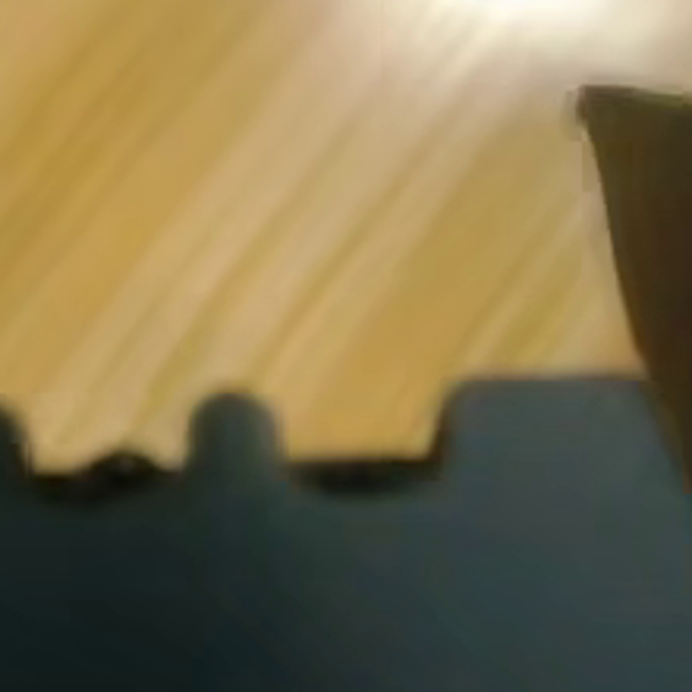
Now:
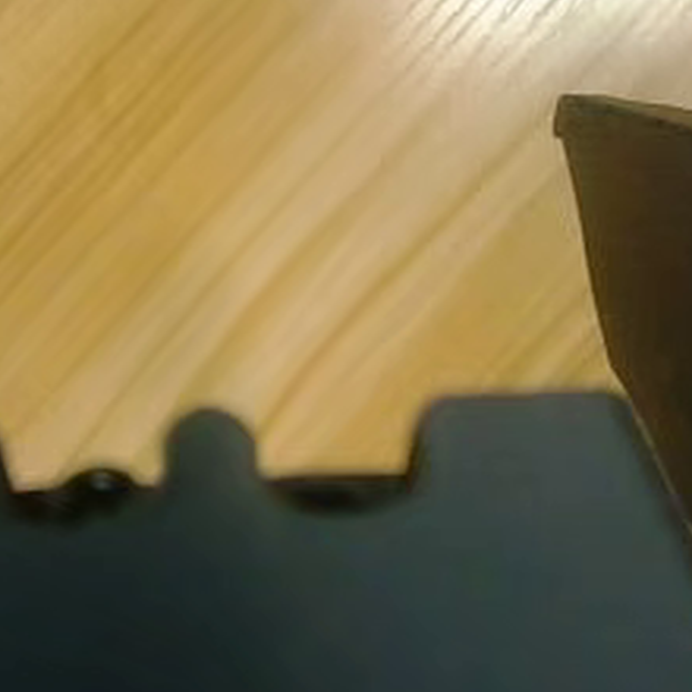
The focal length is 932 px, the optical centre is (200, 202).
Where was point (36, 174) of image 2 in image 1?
out of view
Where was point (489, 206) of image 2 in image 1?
[411, 207]
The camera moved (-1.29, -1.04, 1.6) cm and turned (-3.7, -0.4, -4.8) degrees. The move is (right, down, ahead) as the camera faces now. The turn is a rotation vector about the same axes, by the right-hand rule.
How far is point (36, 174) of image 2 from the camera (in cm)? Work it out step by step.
In image 1: out of view, so can't triangulate
Depth: about 22.5 cm
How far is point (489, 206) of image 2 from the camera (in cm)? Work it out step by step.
In image 1: (411, 207)
Lens distortion: small
Without the rotation = (411, 207) rotated by (3.7, 0.4, 4.8) degrees = (419, 165)
Shift in x = 419 - 489 = -70 px
Pixels from centre = 419 - 200 = 219 px
Depth = (focal length * move right - pixels from centre * move ahead) / shift = (932 * (-1.29) - 219 * 1.6) / (-70) = (-1202.28 - 350.4) / (-70) = -1552.68 / (-70) = 22.2 cm
